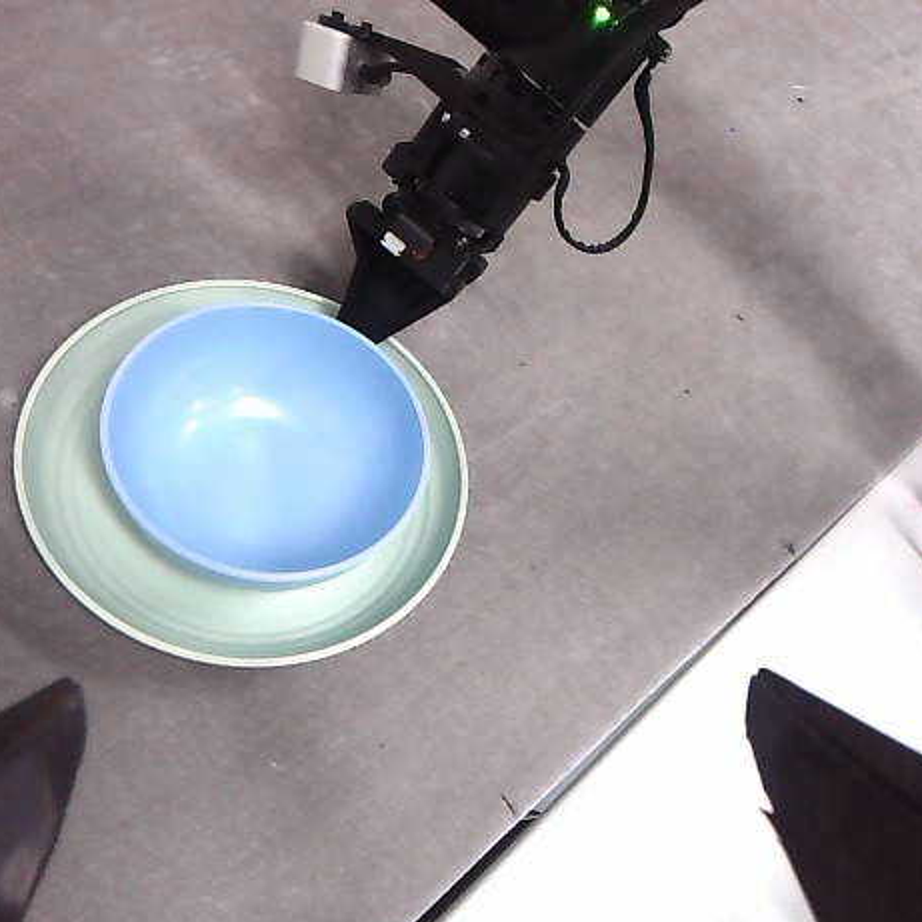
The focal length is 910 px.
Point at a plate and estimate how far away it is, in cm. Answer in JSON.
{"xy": [87, 543], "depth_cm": 38.5}
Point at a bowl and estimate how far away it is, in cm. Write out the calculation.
Position in the image: (267, 443)
Opposite edges: (103, 445), (427, 445)
Size in pixels = 427 - 103 = 324 px
Actual size ≈ 14.1 cm
Depth = focal length * actual size / size in pixels = 910 * 14.1 / 324 = 39.6 cm
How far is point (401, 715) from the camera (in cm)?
39.8
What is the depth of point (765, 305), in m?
0.589
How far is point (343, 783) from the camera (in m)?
0.377
